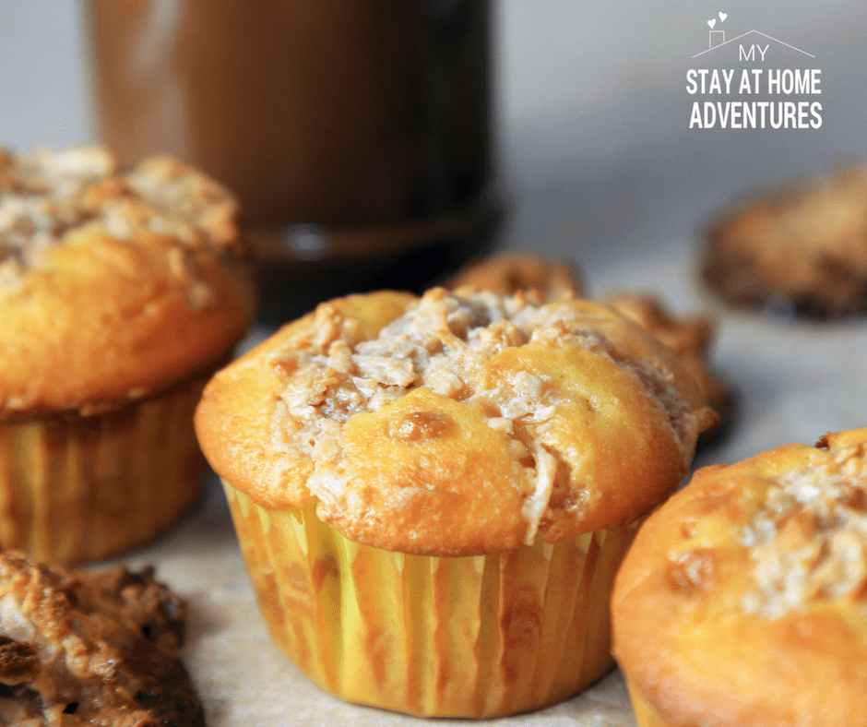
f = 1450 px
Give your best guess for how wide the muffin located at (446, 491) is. 6.9 cm.
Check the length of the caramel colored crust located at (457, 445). 7.1 cm.
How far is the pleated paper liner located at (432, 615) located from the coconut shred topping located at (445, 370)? 3.5 cm.
